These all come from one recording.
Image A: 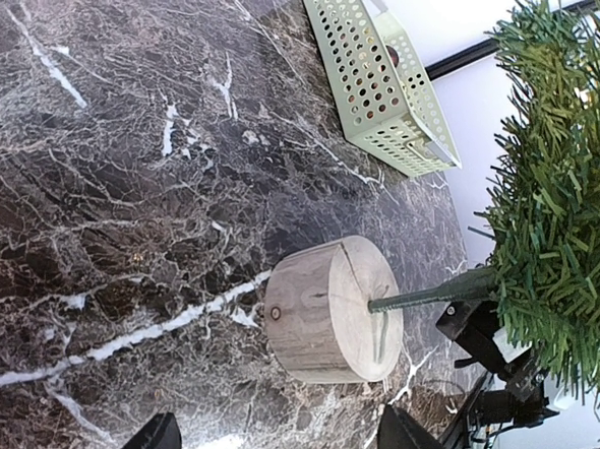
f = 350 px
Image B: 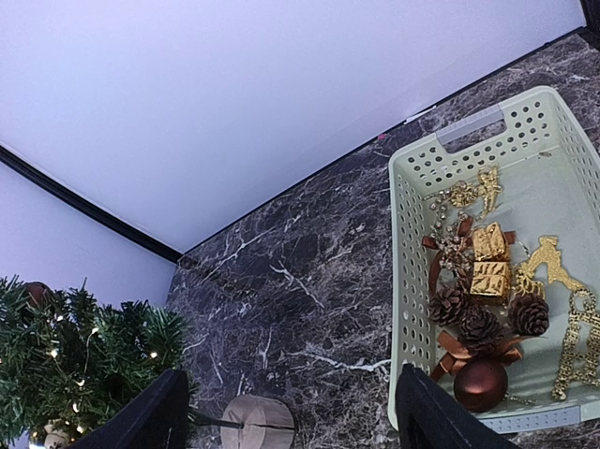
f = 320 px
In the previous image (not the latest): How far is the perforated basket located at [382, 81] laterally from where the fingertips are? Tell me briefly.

Estimate: 11 cm to the right.

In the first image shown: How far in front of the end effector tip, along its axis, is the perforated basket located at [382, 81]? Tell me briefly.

Approx. 30 cm.

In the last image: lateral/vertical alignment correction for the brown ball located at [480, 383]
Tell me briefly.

Move the gripper 15 cm to the right and 12 cm down.

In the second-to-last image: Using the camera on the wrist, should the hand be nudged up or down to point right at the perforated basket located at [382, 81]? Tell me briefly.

Shift up, then it points at the perforated basket located at [382, 81].

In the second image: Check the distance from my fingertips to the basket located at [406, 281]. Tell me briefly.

roughly 22 cm

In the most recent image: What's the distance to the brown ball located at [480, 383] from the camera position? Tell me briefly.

20 cm.

